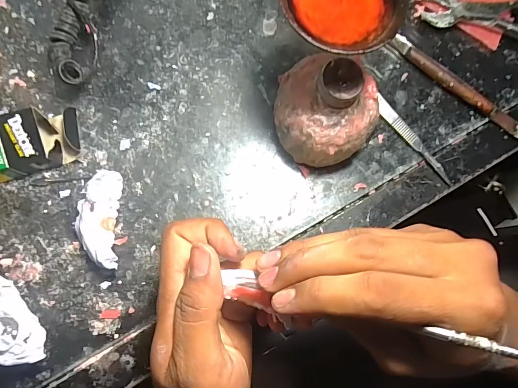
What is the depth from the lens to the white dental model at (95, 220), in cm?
26.2
